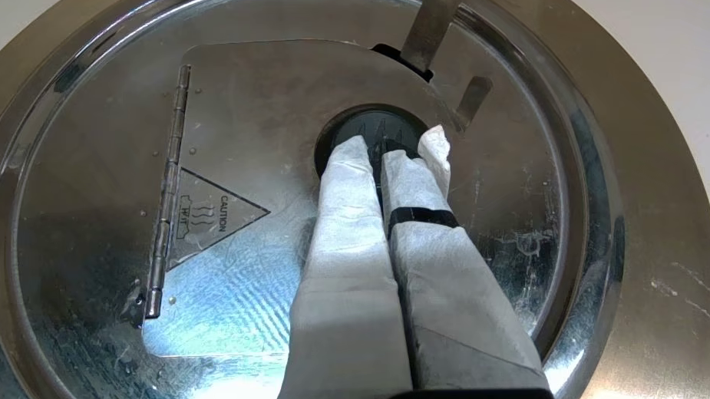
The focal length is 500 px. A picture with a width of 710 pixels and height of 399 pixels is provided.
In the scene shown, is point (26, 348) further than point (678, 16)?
No

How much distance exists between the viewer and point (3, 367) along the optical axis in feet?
0.496

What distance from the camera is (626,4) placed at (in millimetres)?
230

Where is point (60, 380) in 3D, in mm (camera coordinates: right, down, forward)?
(-94, 57, 155)

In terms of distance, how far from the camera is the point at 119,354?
0.529 ft

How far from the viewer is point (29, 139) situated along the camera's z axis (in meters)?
0.185

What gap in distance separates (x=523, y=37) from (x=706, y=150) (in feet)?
0.279

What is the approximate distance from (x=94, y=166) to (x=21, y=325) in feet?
0.197

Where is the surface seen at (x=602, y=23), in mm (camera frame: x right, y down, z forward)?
(113, -81, 225)

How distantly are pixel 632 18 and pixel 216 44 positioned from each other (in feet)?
0.621

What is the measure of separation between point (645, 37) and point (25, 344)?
274mm

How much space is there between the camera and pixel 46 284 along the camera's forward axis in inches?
6.70

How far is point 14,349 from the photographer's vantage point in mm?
156

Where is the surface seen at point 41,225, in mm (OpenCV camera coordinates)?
(-114, 10, 175)

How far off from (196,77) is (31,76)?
6.8 cm

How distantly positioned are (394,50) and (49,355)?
0.169 meters

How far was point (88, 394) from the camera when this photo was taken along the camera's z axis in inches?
6.10

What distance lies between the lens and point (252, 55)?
0.204 metres

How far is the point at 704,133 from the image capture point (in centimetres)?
20.2
